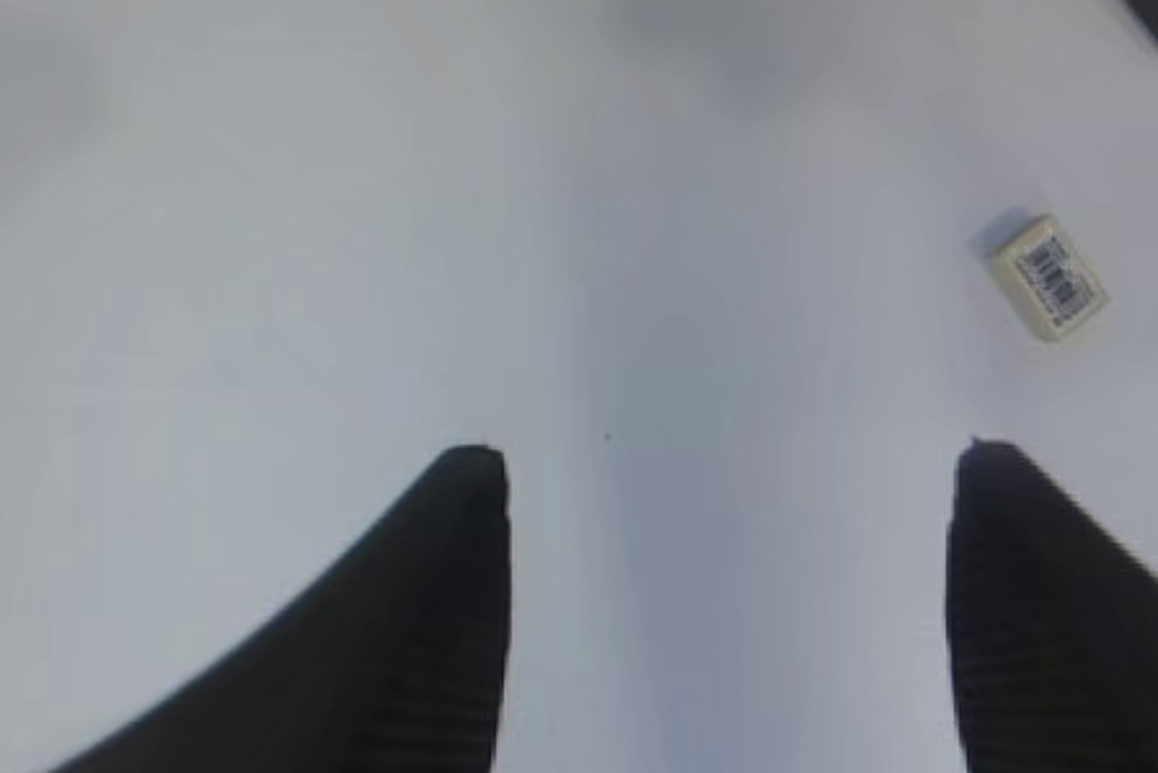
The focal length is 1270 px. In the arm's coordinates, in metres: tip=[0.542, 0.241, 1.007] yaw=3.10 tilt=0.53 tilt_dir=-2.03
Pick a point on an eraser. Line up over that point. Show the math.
Eraser: at (1045, 275)
Going straight down, the gripper lands at: (521, 413)
Offset right in the image ≈ 0.149 m
Offset up in the image ≈ 0.040 m
Image right, in the arm's axes = (cos(yaw), sin(yaw)) = (cos(3.10), sin(3.10)) = (-0.999, 0.042)
Image up, in the arm's axes = (-sin(yaw), cos(yaw)) = (-0.042, -0.999)
Move = offset right × image right + offset up × image up = 0.149 × (-0.999, 0.042) + 0.040 × (-0.042, -0.999) = (-0.151, -0.034) m
Target = tip + move = (0.542, 0.241) + (-0.151, -0.034) = (0.391, 0.207) m
Length of the move = √((-0.151)² + (-0.034)²) = 0.155 m
Lined up already (within 0.02 m)? 0.155 ≥ 0.02, so no
